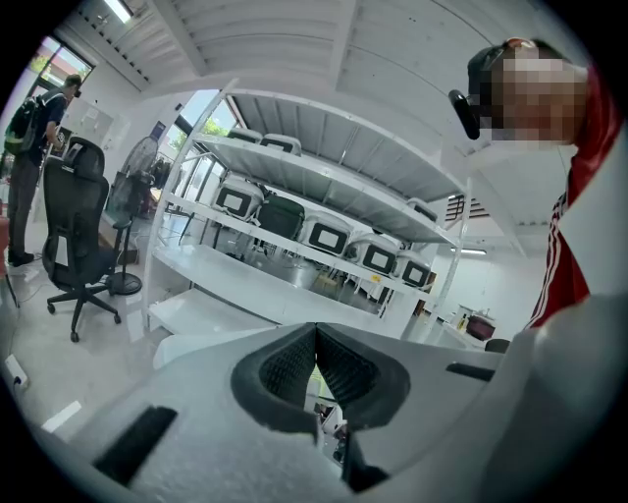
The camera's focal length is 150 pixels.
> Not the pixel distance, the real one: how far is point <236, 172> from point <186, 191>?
The distance is about 4.53 m.
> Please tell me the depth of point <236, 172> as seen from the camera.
Close to 1.26 m.
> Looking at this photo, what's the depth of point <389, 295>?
Roughly 1.40 m.
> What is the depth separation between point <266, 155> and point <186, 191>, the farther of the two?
The gap is 3.20 m.
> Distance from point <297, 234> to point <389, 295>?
That's roughly 1.14 m.
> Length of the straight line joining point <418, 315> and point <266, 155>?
Estimated: 4.91 m.
